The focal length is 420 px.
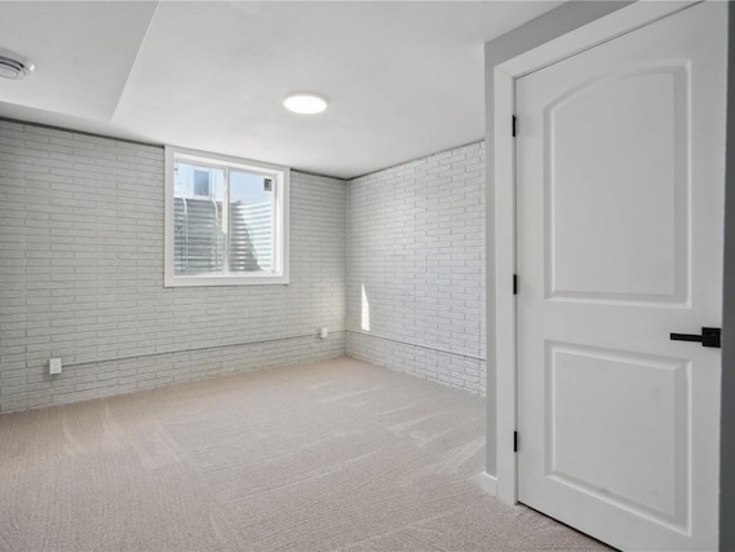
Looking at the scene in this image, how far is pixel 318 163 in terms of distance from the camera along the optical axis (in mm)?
5002

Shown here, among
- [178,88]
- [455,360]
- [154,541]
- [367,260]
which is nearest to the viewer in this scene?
[154,541]

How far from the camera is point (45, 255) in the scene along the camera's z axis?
3.61 metres

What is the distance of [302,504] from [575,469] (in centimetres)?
138

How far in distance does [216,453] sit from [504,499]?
6.05ft

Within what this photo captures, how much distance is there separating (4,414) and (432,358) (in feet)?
13.3

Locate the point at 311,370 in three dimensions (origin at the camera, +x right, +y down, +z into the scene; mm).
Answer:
(-684, 1151, 5037)

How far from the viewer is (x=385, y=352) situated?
529 centimetres

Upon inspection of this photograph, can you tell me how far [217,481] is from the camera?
2417mm

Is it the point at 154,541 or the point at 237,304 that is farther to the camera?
the point at 237,304

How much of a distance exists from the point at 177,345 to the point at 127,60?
3136 millimetres

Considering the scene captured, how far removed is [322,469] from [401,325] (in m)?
2.69

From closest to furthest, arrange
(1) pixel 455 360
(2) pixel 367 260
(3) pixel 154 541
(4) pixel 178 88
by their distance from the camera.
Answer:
(3) pixel 154 541, (4) pixel 178 88, (1) pixel 455 360, (2) pixel 367 260

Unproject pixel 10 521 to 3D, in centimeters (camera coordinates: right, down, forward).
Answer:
(-176, 121, 198)

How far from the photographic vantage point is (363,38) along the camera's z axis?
2.30 m

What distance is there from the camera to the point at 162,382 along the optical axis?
4.28m

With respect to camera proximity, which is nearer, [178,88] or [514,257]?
[514,257]

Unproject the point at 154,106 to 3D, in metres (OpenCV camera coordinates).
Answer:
(-1.68, -1.33, 3.20)

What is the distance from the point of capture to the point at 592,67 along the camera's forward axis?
6.36ft

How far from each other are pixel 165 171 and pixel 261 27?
2.63 meters

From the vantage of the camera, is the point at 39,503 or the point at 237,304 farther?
the point at 237,304

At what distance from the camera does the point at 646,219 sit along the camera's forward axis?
180cm

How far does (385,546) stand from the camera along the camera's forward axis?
188 centimetres
